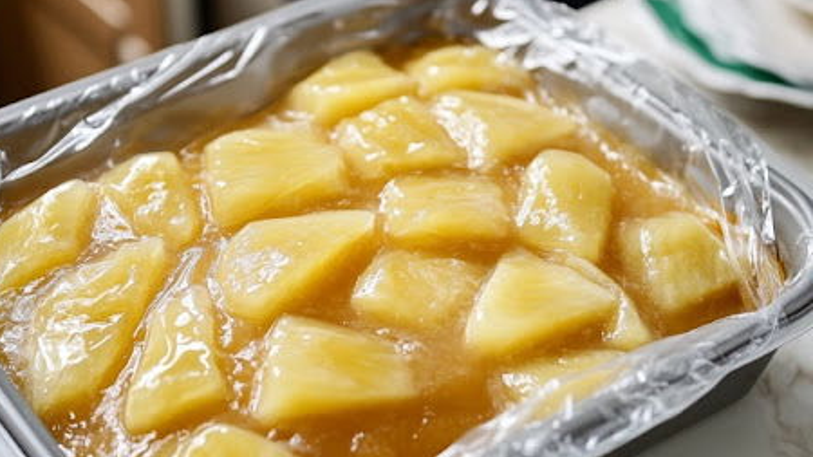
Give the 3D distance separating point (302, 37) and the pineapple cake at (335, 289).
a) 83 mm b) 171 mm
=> b
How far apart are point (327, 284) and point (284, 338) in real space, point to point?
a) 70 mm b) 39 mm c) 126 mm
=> b
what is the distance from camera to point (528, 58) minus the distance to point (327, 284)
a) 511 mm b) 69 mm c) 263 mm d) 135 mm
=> d
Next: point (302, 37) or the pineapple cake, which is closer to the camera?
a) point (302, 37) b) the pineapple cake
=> b
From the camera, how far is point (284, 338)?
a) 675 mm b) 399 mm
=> a
